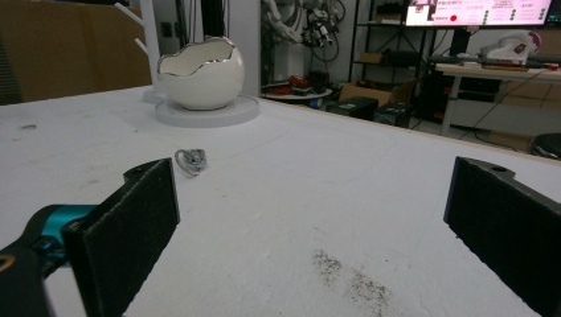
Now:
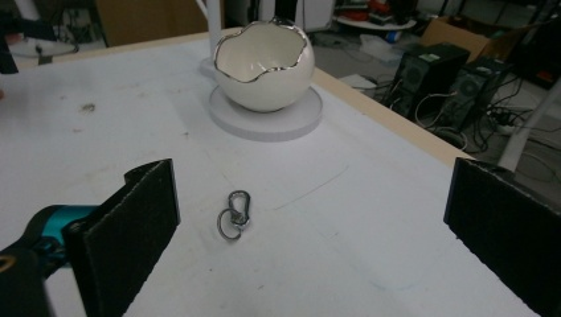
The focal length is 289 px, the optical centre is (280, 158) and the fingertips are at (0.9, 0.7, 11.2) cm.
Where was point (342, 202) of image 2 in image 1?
[287, 148]
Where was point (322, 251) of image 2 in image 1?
[276, 172]
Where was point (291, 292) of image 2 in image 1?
[254, 195]
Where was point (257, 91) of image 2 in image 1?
[198, 84]
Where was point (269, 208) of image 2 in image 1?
[222, 157]
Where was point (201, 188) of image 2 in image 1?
[156, 154]
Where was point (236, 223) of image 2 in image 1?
[193, 162]
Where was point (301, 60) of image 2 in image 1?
[233, 56]
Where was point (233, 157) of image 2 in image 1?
[184, 138]
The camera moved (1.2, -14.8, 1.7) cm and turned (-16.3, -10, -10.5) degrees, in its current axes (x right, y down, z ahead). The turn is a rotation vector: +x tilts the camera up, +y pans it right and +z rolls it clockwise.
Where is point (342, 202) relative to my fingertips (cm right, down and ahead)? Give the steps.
In image 1: (287, 148)
Lens distortion: small
With the camera's turn undone = (287, 148) rotated by (16.3, 10, 10.5) degrees = (350, 68)
Shift in y = 68 − 202 = -134 px
Pixels from centre = 68 − 158 = -90 px
Depth = (focal length × move down − pixels from centre × move ahead) / shift = (289 × (-14.8) − (-90) × 1.7) / (-134) = (-4277.2 − (-153)) / (-134) = -4124.2 / (-134) = 30.8 cm
Right of the camera = (x − centre x) × depth / focal length = (342 − 280) × 30.8 / 289 = 6.6 cm
Down from the camera = (y − centre y) × depth / focal length = (202 − 158) × 30.8 / 289 = 4.7 cm
Offset = (right, down, depth) − fingertips = (6.6, 4.7, 30.8) − (0.9, 0.7, 11.2) = (5.7, 4.0, 19.6) cm
Is that point where the fingertips would close? no
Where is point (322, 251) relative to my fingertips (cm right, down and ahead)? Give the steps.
In image 1: (276, 172)
Lens distortion: small
With the camera's turn undone = (276, 172) rotated by (16.3, 10, 10.5) degrees = (333, 92)
Shift in y = 92 − 251 = -159 px
Pixels from centre = 92 − 158 = -66 px
Depth = (focal length × move down − pixels from centre × move ahead) / shift = (289 × (-14.8) − (-66) × 1.7) / (-159) = (-4277.2 − (-112.2)) / (-159) = -4165 / (-159) = 26.2 cm
Right of the camera ≈ 3.8 cm
Down from the camera ≈ 8.6 cm
Offset = (right, down, depth) − fingertips = (3.8, 8.6, 26.2) − (0.9, 0.7, 11.2) = (2.9, 7.9, 15.0) cm
Is that point where the fingertips would close? no
